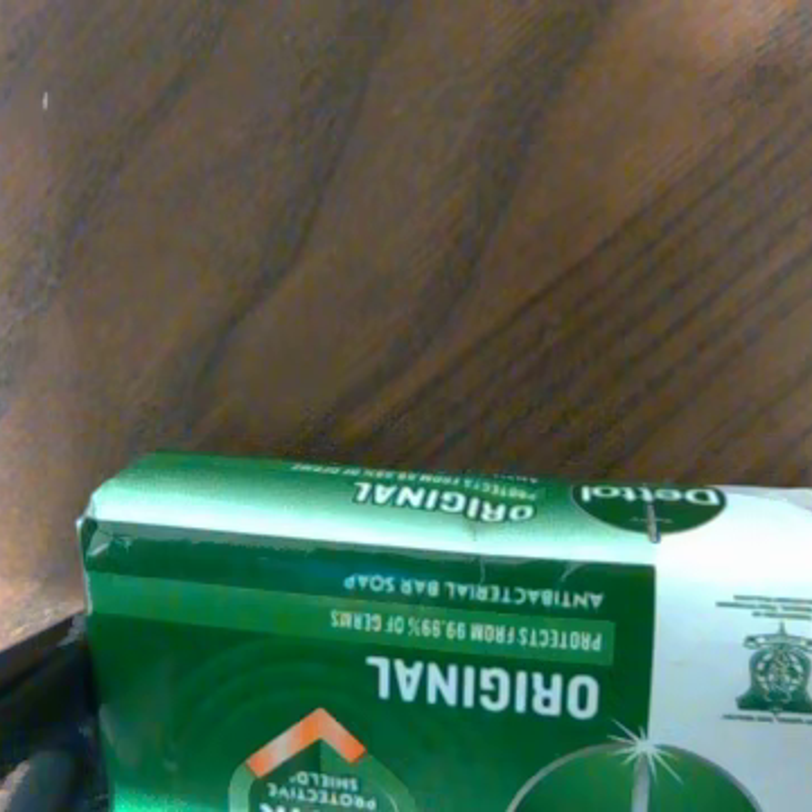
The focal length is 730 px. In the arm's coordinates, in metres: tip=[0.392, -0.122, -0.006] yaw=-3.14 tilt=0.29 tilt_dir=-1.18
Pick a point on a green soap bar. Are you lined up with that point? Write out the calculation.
Green soap bar: pixel (398, 641)
Spot straight below the gripper: (472, 670)
Gap right in the image ≈ -0.004 m
Gap up in the image ≈ 0.015 m
Image right, in the arm's axes = (cos(yaw), sin(yaw)) = (cos(-3.14), sin(-3.14)) = (-1.000, -0.002)
Image up, in the arm's axes = (-sin(yaw), cos(yaw)) = (0.002, -1.000)
Move = gap right × image right + gap up × image up = -0.004 × (-1.000, -0.002) + 0.015 × (0.002, -1.000) = (0.004, -0.015) m
Target = tip + move = (0.392, -0.122) + (0.004, -0.015) = (0.396, -0.137) m
Length of the move = √(0.004² + (-0.015)²) = 0.016 m
Lined up (within 0.02 m)? 0.016 < 0.02, so yes
